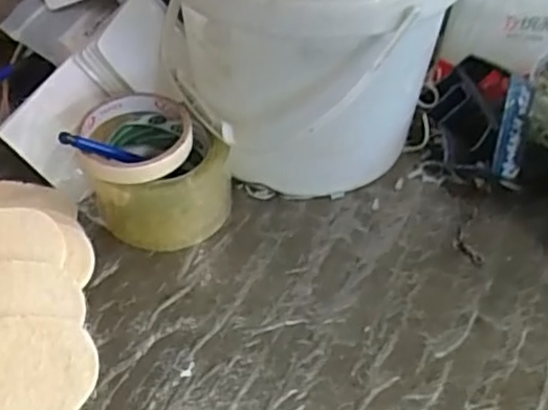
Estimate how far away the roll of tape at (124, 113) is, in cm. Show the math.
Edge pixels: (79, 134), (193, 134)
Real span: about 8.4 cm
Apparent span = 193 - 79 = 114 px
Focal length: about 690 px
Distance from the camera = focal length * real span / apparent span = 690 * 8.4 / 114 = 50.8 cm
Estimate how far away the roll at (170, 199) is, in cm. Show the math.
Edge pixels: (101, 220), (228, 148)
Real span: about 11.3 cm
Apparent span = sqrt((228 - 101)^2 + (220 - 148)^2) = 146 px
Distance from the camera = focal length * real span / apparent span = 690 * 11.3 / 146 = 53.4 cm
